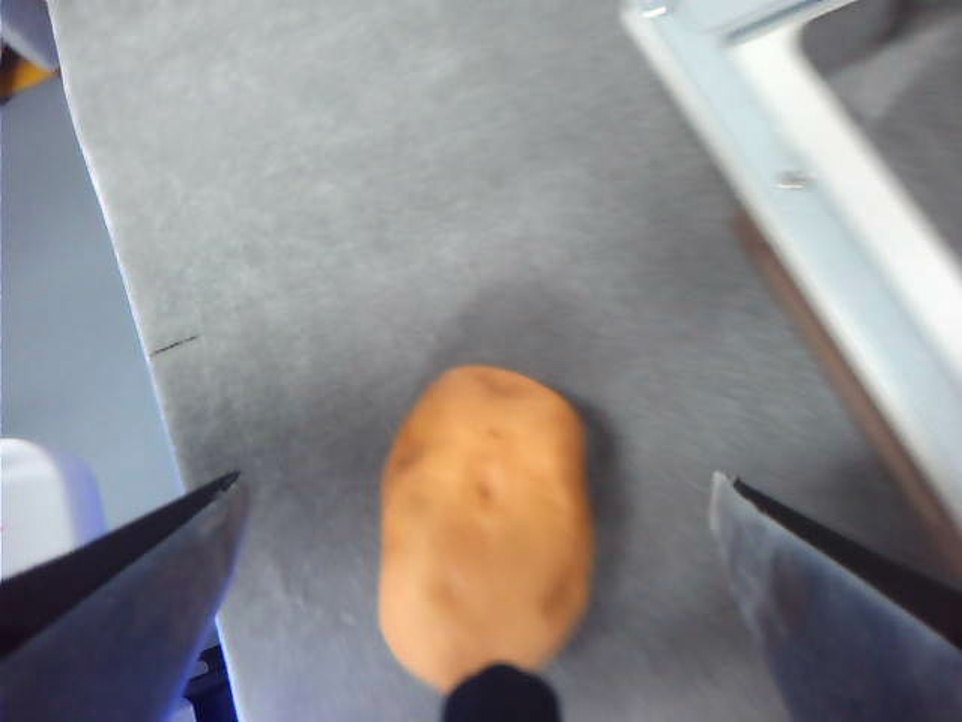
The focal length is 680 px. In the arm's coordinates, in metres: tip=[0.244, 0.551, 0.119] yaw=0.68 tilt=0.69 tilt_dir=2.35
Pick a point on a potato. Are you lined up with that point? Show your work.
Potato: pixel (486, 518)
Spot straight below the gripper: (505, 512)
Gap right in the picture ≈ -0.005 m
Gap up in the picture ≈ -0.002 m
Picture right, in the arm's axes = (cos(yaw), sin(yaw)) = (cos(0.68), sin(0.68)) = (0.778, 0.629)
Picture up, in the arm's axes = (-sin(yaw), cos(yaw)) = (-0.629, 0.778)
Move = gap right · picture right + gap up · picture up = -0.005 · (0.778, 0.629) + (-0.002) · (-0.629, 0.778) = (-0.003, -0.005) m
Goal = tip + move = (0.244, 0.551) + (-0.003, -0.005) = (0.241, 0.546) m
Distance to move = √((-0.003)² + (-0.005)²) = 0.006 m
Lined up (within 0.02 m)? 0.006 < 0.02, so yes
